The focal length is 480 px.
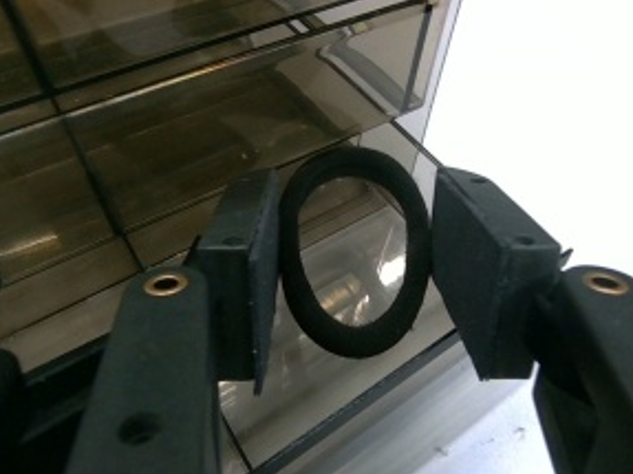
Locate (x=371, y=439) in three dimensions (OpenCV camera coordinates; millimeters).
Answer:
(13, 47, 111)

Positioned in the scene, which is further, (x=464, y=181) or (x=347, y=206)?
(x=347, y=206)

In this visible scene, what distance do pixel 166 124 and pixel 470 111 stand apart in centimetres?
13.5

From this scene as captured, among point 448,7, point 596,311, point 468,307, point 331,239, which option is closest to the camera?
point 596,311

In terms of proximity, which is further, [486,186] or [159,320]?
[486,186]

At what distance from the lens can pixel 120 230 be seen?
0.096m

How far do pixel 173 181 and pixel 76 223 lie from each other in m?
0.019

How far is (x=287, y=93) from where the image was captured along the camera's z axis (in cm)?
9.5

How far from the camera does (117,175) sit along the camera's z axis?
0.280 feet

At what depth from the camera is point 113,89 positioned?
7.3cm

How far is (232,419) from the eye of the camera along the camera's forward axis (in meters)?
0.112

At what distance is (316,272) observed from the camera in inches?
5.34

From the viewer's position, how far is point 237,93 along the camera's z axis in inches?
3.46

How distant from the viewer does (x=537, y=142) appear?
174 millimetres

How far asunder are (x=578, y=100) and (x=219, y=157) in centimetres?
16.0

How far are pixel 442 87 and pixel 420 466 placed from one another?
0.471 ft

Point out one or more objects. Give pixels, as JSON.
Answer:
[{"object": "black ring", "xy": [356, 254]}]

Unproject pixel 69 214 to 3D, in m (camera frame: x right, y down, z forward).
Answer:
(-0.044, -0.004, 0.086)
